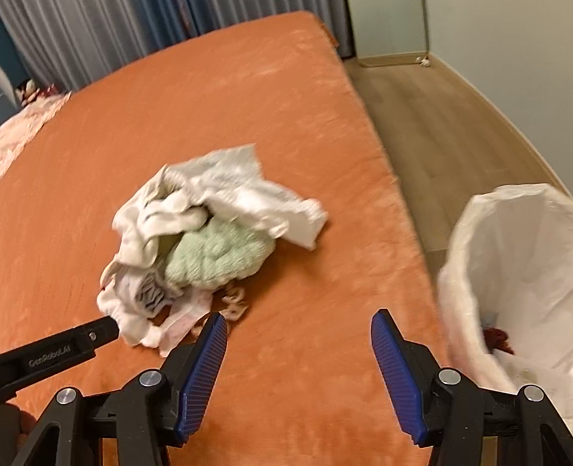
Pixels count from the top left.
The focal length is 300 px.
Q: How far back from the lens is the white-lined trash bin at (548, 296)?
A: 28.7 cm.
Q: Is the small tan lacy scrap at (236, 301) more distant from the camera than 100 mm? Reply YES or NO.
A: YES.
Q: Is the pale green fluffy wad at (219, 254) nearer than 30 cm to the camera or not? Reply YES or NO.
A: YES.
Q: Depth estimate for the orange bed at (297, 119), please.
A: 45.4 cm.
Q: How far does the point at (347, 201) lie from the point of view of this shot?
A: 32.4 cm.
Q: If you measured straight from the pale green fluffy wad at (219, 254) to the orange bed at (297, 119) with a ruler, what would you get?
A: 29.2 cm.
